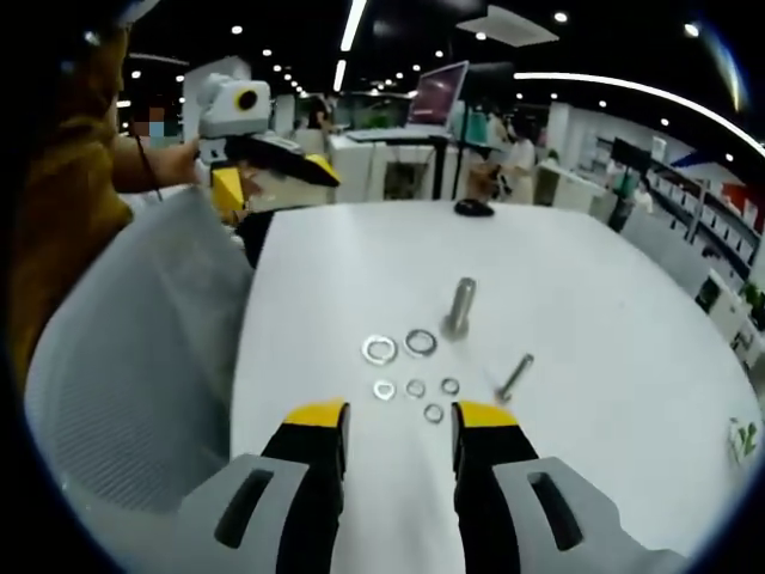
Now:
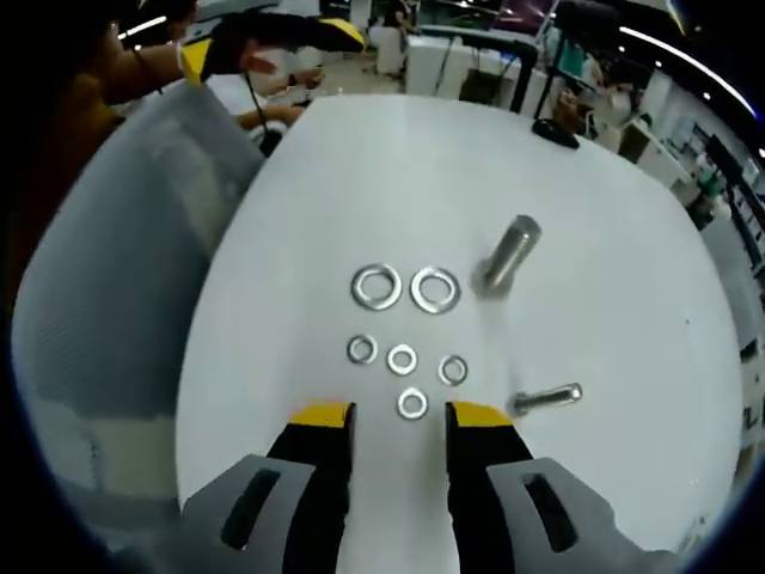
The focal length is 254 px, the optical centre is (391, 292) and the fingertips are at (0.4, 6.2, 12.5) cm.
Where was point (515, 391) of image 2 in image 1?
[496, 388]
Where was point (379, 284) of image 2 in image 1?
[380, 347]
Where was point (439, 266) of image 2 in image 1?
[416, 327]
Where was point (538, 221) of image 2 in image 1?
[474, 278]
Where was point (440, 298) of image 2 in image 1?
[424, 347]
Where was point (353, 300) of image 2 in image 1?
[365, 362]
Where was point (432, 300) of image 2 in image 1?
[418, 349]
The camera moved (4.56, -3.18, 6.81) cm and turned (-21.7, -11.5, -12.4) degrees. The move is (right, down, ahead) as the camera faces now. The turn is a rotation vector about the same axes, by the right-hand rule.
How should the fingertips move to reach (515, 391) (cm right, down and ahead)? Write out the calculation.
Same point in image 1: (496, 388)
Lens distortion: noticeable, but triangulation still works here
Corrected for the turn = (496, 388) rotated by (21.7, 11.5, 12.4) degrees = (535, 318)
Shift in y = 318 - 391 = -73 px
Pixels from centre = 318 - 292 = 26 px
Depth = (focal length * move down - pixels from centre * move ahead) / shift = (254 * (-3.18) - 26 * 6.81) / (-73) = (-807.72 - 177.06) / (-73) = -984.78 / (-73) = 13.5 cm
Right of the camera: about 7.6 cm
Down from the camera: about 6.1 cm
Offset = (right, down, depth) - fingertips = (7.6, 6.1, 13.5) - (0.4, 6.2, 12.5) = (7.2, -0.1, 1.0) cm
If I closed now, would that point be between the fingertips? no
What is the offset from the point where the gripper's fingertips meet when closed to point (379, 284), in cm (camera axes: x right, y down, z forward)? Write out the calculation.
Same point in image 1: (380, 347)
Lens distortion: small
Corrected for the turn = (380, 347) rotated by (21.7, 11.5, 12.4) degrees = (430, 252)
Shift in x = 430 - 379 = 51 px
Pixels from centre = 430 - 391 = 39 px
Depth = (focal length * move right - pixels from centre * move ahead) / shift = (254 * 4.56 - 39 * 6.81) / 51 = (1158.24 - 265.59) / 51 = 892.65 / 51 = 17.5 cm
Right of the camera = (x - centre x) * depth / focal length = (379 - 391) * 17.5 / 254 = -0.8 cm
Down from the camera = (y - centre y) * depth / focal length = (284 - 292) * 17.5 / 254 = -0.6 cm
Offset = (right, down, depth) - fingertips = (-0.8, -0.6, 17.5) - (0.4, 6.2, 12.5) = (-1.2, -6.8, 5.0) cm
If I closed now, would that point be between the fingertips? no
